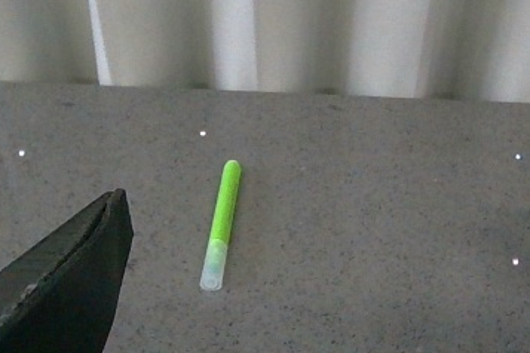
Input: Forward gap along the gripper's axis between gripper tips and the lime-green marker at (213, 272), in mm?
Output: 234
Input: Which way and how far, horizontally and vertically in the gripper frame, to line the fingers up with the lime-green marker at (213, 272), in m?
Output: 0.080 left and 0.264 down
